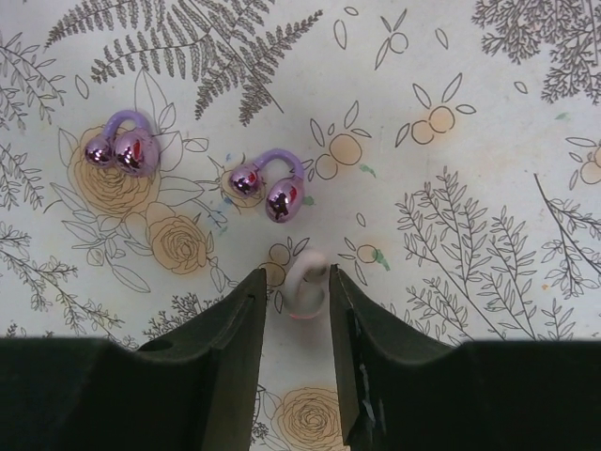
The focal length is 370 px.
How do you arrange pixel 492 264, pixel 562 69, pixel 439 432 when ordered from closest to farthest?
pixel 439 432 → pixel 562 69 → pixel 492 264

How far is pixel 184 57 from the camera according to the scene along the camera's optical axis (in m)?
0.141

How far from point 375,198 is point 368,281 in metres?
0.035

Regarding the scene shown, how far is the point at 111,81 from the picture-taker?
0.482ft

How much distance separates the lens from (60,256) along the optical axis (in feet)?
0.561

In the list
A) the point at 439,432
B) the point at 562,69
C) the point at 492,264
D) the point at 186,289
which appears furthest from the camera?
the point at 186,289

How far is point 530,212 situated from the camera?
0.459 ft

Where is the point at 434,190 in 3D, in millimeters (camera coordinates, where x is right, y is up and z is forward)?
(52, 15, 142)

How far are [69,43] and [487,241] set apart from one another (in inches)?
7.24

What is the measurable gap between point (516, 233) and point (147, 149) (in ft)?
0.485

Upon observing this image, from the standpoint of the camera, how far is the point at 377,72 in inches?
5.28

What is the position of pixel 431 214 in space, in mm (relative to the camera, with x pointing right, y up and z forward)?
(51, 6, 145)

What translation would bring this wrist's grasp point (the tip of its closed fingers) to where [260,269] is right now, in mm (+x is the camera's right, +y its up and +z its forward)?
(-14, 4, -6)

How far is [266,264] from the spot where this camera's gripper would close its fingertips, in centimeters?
1.7

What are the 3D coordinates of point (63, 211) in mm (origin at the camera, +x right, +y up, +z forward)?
(-107, 8, 165)

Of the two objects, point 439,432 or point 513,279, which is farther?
point 513,279

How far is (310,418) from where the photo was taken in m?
0.177

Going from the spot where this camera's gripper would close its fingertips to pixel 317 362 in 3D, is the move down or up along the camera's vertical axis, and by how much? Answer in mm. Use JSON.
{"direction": "down", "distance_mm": 41}

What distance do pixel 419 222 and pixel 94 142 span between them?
132 mm

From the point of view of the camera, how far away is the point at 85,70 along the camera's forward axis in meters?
0.147

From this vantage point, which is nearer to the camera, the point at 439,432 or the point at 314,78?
the point at 439,432

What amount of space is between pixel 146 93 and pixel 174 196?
4.2 centimetres

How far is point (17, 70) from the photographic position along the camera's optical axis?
15.1 centimetres

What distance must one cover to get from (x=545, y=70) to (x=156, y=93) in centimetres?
14.4

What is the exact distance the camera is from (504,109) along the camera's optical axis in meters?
0.132

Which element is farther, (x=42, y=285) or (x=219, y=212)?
(x=42, y=285)

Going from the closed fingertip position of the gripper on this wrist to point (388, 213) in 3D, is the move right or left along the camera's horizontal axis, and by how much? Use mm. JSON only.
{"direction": "right", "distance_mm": 36}
